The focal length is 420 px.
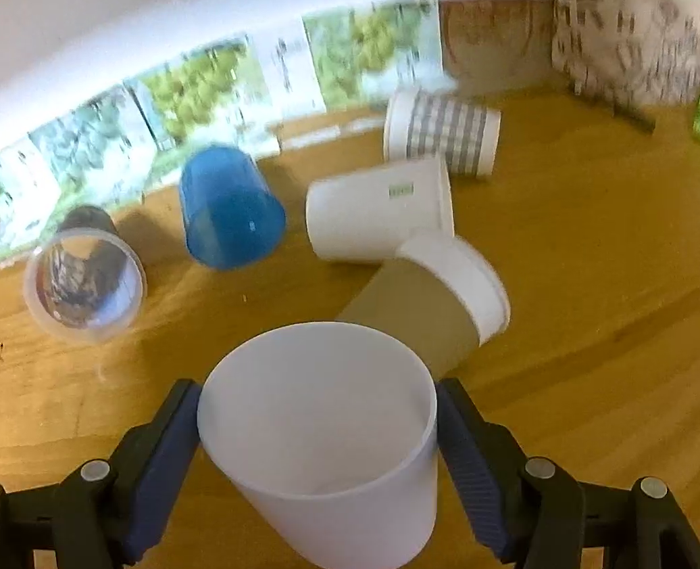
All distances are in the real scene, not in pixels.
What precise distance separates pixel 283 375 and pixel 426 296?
0.290 ft

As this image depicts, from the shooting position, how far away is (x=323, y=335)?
12.4 centimetres

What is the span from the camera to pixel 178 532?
18.2 centimetres

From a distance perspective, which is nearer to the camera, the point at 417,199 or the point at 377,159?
the point at 417,199

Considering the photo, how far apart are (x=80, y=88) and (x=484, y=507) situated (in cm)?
53.6

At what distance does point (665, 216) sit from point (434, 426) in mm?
314

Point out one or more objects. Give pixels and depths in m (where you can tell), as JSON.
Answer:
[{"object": "table", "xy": [617, 340], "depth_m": 0.217}, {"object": "brown cup", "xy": [415, 306], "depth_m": 0.185}, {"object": "white cup", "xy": [323, 442]}]

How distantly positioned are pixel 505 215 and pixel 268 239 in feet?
0.589

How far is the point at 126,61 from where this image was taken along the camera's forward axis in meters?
0.374

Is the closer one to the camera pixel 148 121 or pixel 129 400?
pixel 129 400

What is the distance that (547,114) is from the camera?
0.388 m

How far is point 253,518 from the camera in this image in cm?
18.6

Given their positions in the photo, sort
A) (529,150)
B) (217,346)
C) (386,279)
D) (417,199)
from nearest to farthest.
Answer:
(386,279) → (417,199) → (217,346) → (529,150)

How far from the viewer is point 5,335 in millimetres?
300

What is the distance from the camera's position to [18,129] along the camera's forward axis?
0.381 m

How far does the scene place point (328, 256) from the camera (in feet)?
0.892

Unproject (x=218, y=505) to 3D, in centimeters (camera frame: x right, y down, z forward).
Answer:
(-6.8, 11.9, 19.2)

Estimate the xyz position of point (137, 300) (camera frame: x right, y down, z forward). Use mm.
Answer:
(-156, 12, 279)
